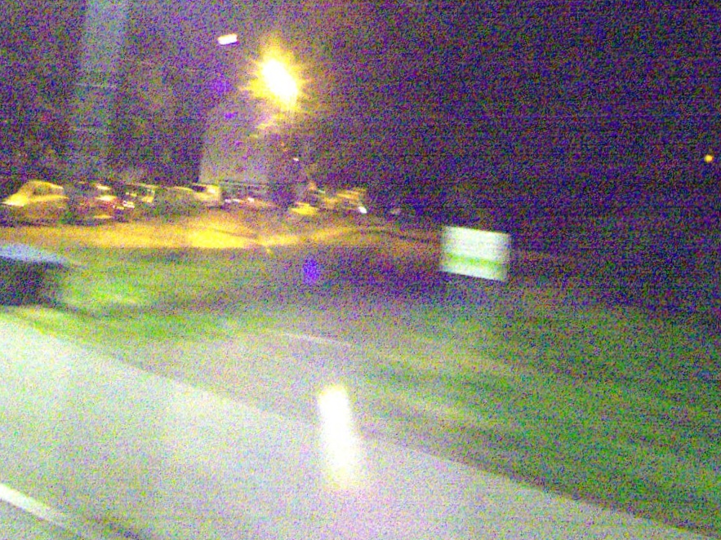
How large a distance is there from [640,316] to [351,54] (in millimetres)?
26445

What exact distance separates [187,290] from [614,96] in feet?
24.7

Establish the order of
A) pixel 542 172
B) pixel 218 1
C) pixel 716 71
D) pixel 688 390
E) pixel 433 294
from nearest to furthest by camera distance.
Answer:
pixel 218 1 < pixel 688 390 < pixel 716 71 < pixel 433 294 < pixel 542 172

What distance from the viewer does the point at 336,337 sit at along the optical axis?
10.4 m

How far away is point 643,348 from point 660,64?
15.0 ft

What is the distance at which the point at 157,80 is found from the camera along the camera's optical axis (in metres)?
46.4

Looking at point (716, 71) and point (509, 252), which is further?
point (509, 252)

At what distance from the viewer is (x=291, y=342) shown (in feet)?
31.1

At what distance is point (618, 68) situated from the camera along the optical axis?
43.9ft

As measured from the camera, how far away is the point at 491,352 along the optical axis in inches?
399

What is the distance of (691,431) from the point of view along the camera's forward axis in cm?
783

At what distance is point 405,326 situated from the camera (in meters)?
11.7

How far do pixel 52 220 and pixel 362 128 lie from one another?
66.5 ft

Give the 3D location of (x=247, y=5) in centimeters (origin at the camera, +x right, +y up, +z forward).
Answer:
(-54, 121, 372)

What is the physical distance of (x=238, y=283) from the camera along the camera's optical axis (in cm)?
1310

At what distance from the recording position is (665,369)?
10663 millimetres

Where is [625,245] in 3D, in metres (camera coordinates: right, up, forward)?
(4.37, 0.43, 14.22)

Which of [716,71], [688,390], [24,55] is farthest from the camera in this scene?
[24,55]

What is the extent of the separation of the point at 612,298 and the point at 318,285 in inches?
206

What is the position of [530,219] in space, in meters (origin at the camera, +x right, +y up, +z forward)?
(4.86, 1.44, 24.33)

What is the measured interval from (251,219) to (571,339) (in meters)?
13.2

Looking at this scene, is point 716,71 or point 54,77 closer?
point 716,71
